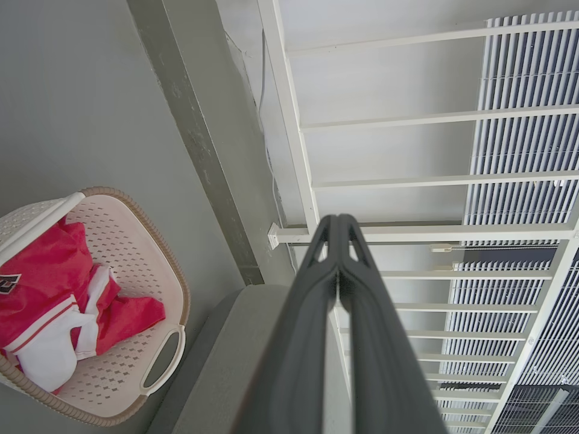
Depth check: which is nearer the camera, point 286,259 or point 555,147?
Going with point 555,147.
Work out whether point 287,119 or point 154,401 is the more distant one.
Point 287,119.
Point 306,70 — depth? No need to be exact.
The depth is 0.94 meters.
distance camera point 291,167
No need to be exact.
It's roughly 1.12 meters from the lens.
What's the depth to point 573,328? No need to be exact.
Maybe 1.10 meters.
